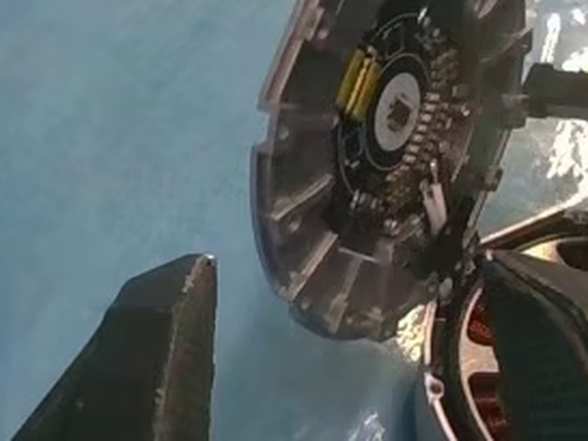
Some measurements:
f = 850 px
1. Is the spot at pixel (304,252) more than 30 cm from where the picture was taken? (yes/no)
no
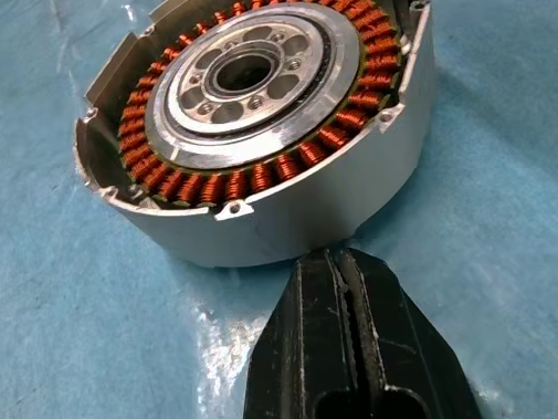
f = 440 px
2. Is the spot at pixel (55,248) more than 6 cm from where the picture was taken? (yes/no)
yes
